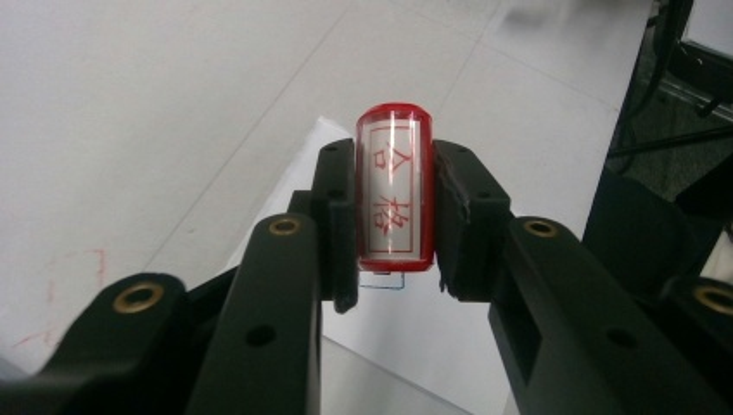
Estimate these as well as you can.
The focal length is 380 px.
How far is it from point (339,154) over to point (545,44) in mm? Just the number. 240
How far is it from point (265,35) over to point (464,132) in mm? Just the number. 146
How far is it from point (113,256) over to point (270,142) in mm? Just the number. 101
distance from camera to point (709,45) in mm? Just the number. 579
